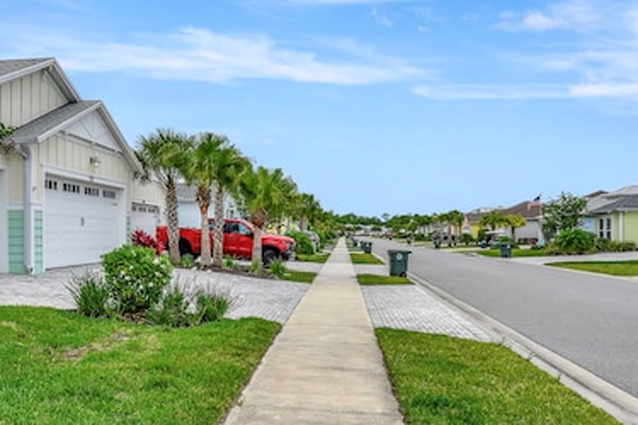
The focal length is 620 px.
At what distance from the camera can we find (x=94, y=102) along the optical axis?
1887 cm

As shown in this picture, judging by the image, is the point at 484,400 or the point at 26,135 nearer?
the point at 484,400

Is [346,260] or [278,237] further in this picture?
[346,260]

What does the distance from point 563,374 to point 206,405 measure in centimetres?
467

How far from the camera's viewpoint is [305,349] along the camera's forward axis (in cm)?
833

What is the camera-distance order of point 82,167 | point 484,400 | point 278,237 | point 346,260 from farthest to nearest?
1. point 346,260
2. point 278,237
3. point 82,167
4. point 484,400

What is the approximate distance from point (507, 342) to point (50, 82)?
14893mm

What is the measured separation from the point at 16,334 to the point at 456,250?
2021 inches

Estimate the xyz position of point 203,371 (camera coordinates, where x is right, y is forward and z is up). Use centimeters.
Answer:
(-122, 633, -166)

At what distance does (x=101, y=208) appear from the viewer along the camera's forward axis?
66.3 feet

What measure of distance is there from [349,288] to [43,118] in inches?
396

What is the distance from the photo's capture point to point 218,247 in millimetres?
22863

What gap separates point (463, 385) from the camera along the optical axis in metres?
6.43

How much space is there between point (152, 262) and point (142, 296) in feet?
1.92

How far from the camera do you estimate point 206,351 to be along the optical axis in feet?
24.4

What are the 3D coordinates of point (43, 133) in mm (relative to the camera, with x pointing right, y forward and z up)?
(-7103, 15308, 2035)

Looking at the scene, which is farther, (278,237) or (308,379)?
(278,237)

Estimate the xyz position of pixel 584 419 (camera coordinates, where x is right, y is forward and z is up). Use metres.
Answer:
(2.27, 5.54, -1.79)

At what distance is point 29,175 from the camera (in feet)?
49.7

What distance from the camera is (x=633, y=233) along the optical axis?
4685 centimetres

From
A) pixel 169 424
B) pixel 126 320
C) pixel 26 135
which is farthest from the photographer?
pixel 26 135

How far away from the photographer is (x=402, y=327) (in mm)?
10671

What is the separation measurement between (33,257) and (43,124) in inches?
145
